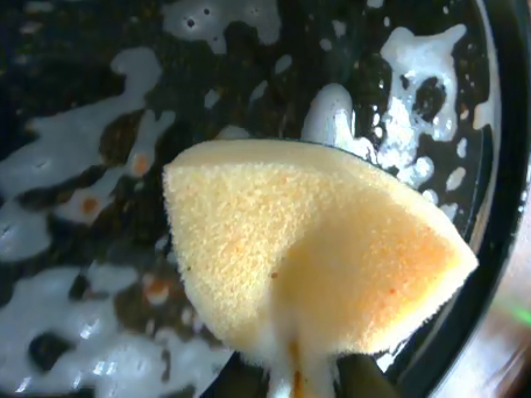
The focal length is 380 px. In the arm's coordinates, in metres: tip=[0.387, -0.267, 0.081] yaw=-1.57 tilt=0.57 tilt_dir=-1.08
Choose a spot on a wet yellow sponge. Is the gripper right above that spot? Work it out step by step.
Wet yellow sponge: pixel (325, 258)
Going straight down, the gripper lands at: (301, 322)
Gap right in the picture ≈ -0.001 m
Gap up in the picture ≈ 0.022 m
Picture right, in the arm's axes = (cos(yaw), sin(yaw)) = (cos(-1.57), sin(-1.57)) = (0.001, -1.000)
Picture up, in the arm's axes = (-sin(yaw), cos(yaw)) = (1.000, 0.001)
Move = gap right · picture right + gap up · picture up = -0.001 · (0.001, -1.000) + 0.022 · (1.000, 0.001) = (0.022, 0.001) m
Target = tip + move = (0.387, -0.267) + (0.022, 0.001) = (0.409, -0.266) m
Length of the move = √(0.022² + 0.001²) = 0.022 m
Lined up (within 0.02 m)? 0.022 ≥ 0.02, so no
